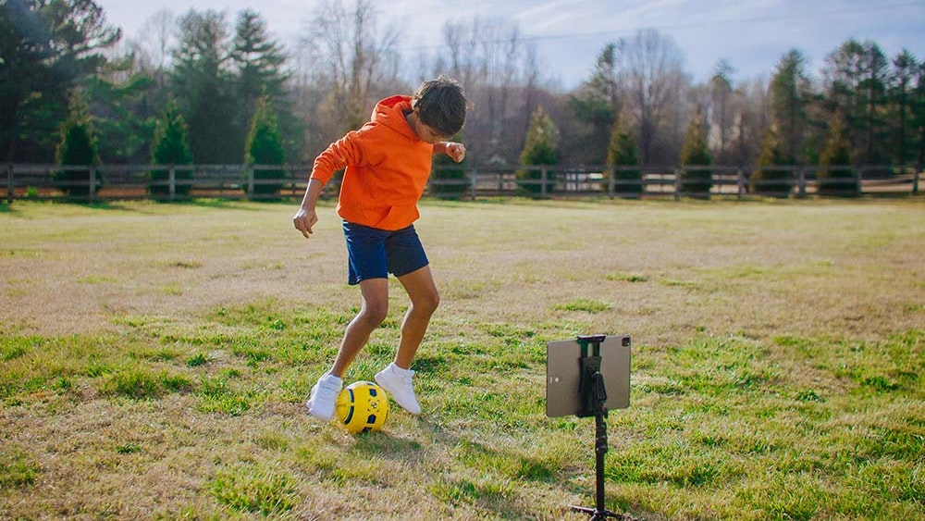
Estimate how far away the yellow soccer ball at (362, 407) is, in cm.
382.6
